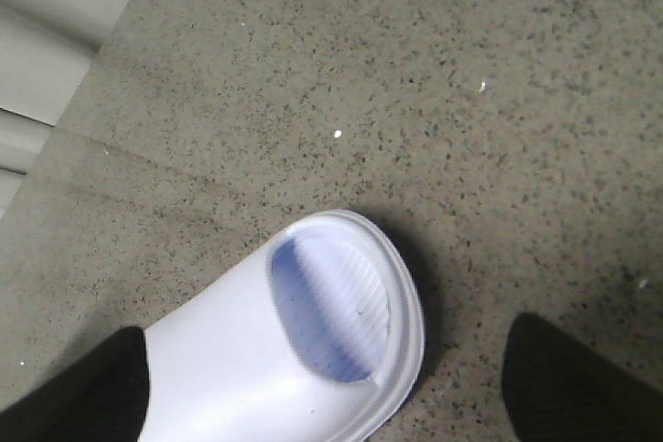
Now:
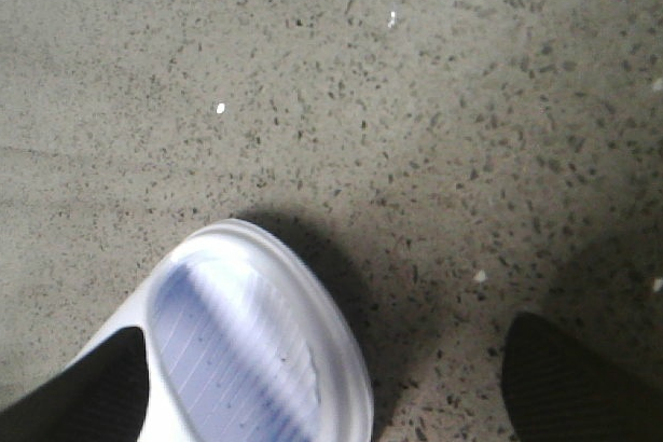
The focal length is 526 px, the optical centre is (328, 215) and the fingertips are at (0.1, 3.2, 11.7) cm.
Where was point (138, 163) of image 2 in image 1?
[261, 168]
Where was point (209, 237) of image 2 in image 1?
[321, 218]
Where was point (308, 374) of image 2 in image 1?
[381, 319]
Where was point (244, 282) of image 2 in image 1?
[340, 255]
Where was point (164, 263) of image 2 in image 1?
[281, 234]
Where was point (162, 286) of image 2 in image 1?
[277, 249]
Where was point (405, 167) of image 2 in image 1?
[475, 189]
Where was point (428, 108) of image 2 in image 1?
[498, 150]
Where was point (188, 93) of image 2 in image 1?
[313, 120]
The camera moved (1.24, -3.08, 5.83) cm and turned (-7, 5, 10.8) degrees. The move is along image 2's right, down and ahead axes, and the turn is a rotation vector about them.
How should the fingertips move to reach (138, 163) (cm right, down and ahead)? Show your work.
In image 1: (261, 168)
Lens distortion: small
Corrected for the turn = (261, 168) rotated by (7, -5, -10.8) degrees = (198, 120)
Disparity in x = 198 - 138 = 60 px
Pixels from centre = 198 - 328 = -130 px
Depth = (focal length * move right - pixels from centre * move ahead) / disparity = (526 * 1.24 - (-130) * 5.83) / 60 = (652.24 - (-757.9)) / 60 = 1410.14 / 60 = 23.5 cm
Right of the camera = (x - centre x) * depth / focal length = (138 - 328) * 23.5 / 526 = -8.5 cm
Down from the camera = (y - centre y) * depth / focal length = (163 - 215) * 23.5 / 526 = -2.3 cm
From the fingertips = (right, down, depth) - fingertips = (-8.5, -2.3, 23.5) - (0.1, 3.2, 11.7) = (-8.6, -5.5, 11.8) cm
Would closing now pinch that exact spot? no
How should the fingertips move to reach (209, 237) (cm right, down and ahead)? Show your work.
In image 1: (321, 218)
Lens distortion: small
Corrected for the turn = (321, 218) rotated by (7, -5, -10.8) degrees = (270, 159)
Disparity in y = 159 - 237 = -78 px
Pixels from centre = 159 - 215 = -56 px
Depth = (focal length * move down - pixels from centre * move ahead) / disparity = (526 * (-3.08) - (-56) * 5.83) / (-78) = (-1620.08 - (-326.48)) / (-78) = -1293.6 / (-78) = 16.6 cm
Right of the camera = (x - centre x) * depth / focal length = (209 - 328) * 16.6 / 526 = -3.8 cm
Down from the camera = (y - centre y) * depth / focal length = (237 - 215) * 16.6 / 526 = 0.7 cm
From the fingertips = (right, down, depth) - fingertips = (-3.8, 0.7, 16.6) - (0.1, 3.2, 11.7) = (-3.9, -2.5, 4.9) cm
Would closing now pinch that exact spot? no
